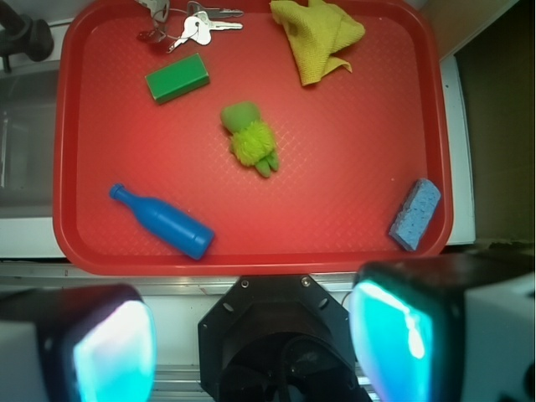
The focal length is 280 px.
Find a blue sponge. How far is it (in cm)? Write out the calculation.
Location: (416, 213)
Edges: (399, 245), (432, 182)
Size in pixels = √((432 − 399)² + (245 − 182)²) = 71 px
Actual size ≈ 7.1 cm
Depth = focal length × actual size ÷ size in pixels = 280 × 7.1 ÷ 71 = 28.0 cm
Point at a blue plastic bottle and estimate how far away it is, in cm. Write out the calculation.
Location: (163, 221)
Edges: (151, 232), (168, 203)
Size in pixels = √((168 − 151)² + (232 − 203)²) = 34 px
Actual size ≈ 3.2 cm
Depth = focal length × actual size ÷ size in pixels = 280 × 3.2 ÷ 34 = 26.4 cm
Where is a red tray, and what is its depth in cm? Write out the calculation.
Location: (76, 167)
Edges: (55, 137), (446, 137)
Size in pixels = 446 − 55 = 391 px
Actual size ≈ 40.6 cm
Depth = focal length × actual size ÷ size in pixels = 280 × 40.6 ÷ 391 = 29.1 cm
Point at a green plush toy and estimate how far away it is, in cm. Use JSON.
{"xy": [249, 138], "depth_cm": 25.8}
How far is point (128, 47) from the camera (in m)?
0.29
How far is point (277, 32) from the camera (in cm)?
29.5
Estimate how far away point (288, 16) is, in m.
0.27
